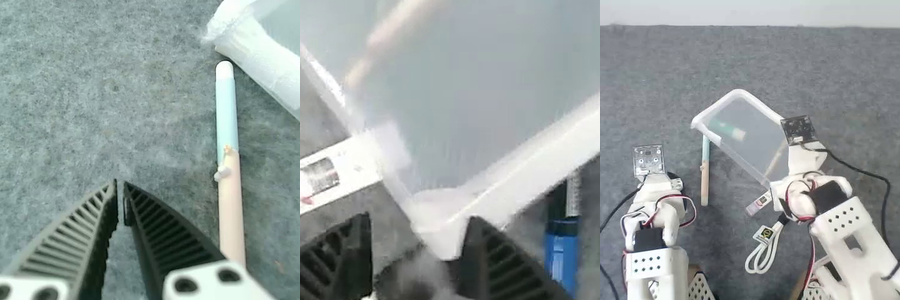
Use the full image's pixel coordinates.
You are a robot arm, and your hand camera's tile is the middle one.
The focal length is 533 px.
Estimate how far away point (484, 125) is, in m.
0.183
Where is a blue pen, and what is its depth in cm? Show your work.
Pixel: (562, 247)
Edge pixels: (544, 233), (577, 234)
Span in the image = sqrt((577 - 544)**2 + (234 - 233)**2) = 33 px
Real span ~ 1.1 cm
Distance = focal length * real span / span in the image = 533 * 1.1 / 33 = 17.8 cm
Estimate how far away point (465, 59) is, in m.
0.183
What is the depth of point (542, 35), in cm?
17.9
